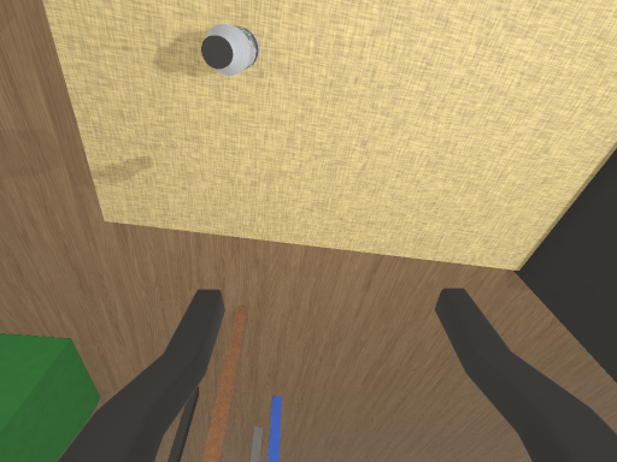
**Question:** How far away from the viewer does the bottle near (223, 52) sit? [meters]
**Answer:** About 0.29 metres.

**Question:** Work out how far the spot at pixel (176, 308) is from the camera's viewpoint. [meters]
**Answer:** About 1.84 metres.

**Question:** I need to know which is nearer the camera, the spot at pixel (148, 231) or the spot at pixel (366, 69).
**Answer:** The spot at pixel (366, 69).

